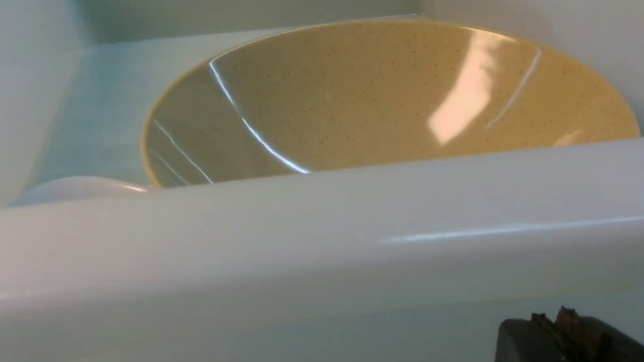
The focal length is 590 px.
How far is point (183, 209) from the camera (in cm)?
12.9
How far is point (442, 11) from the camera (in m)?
0.555
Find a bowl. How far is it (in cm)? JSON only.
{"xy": [370, 92], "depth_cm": 37.0}
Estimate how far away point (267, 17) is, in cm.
58.3
